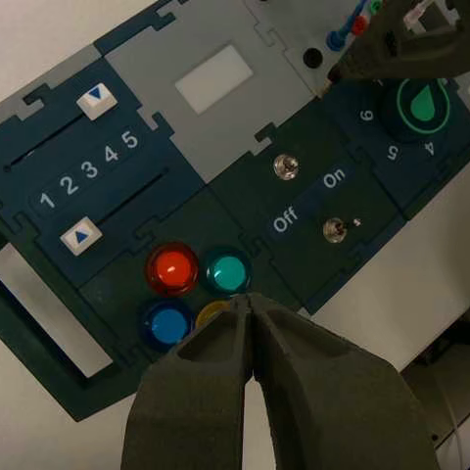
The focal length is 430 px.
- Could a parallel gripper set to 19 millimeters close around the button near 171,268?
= nope
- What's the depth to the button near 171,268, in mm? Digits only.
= 245
